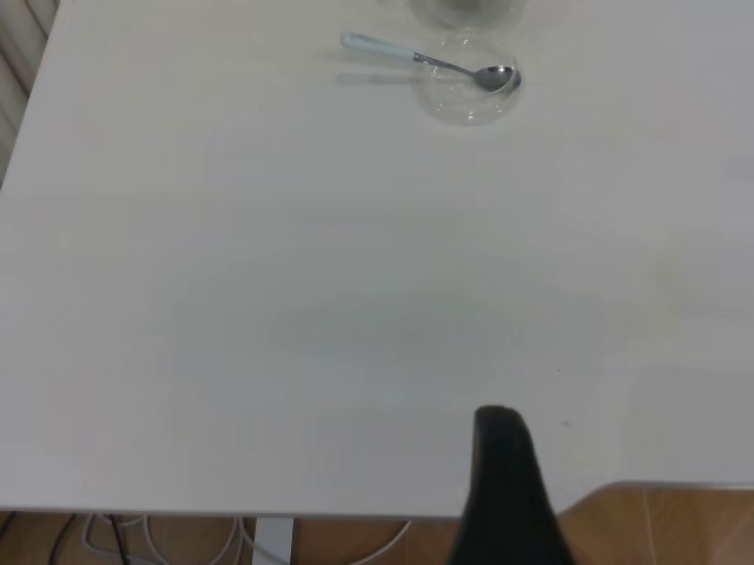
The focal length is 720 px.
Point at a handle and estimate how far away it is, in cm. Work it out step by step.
Position in the image: (357, 41)
Edges: (340, 37), (413, 55)
Apparent size = sqrt((413 - 340)^2 + (55 - 37)^2) = 75 px
Actual size ≈ 6.2 cm
Depth = focal length * actual size / apparent size = 720 * 6.2 / 75 = 59.5 cm
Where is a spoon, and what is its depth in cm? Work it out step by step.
Position in the image: (493, 79)
Edges: (343, 45), (520, 83)
Apparent size = sqrt((520 - 343)^2 + (83 - 45)^2) = 181 px
Actual size ≈ 14.8 cm
Depth = focal length * actual size / apparent size = 720 * 14.8 / 181 = 58.9 cm
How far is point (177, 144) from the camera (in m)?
0.56
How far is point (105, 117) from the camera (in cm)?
57.8
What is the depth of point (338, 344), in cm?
48.8
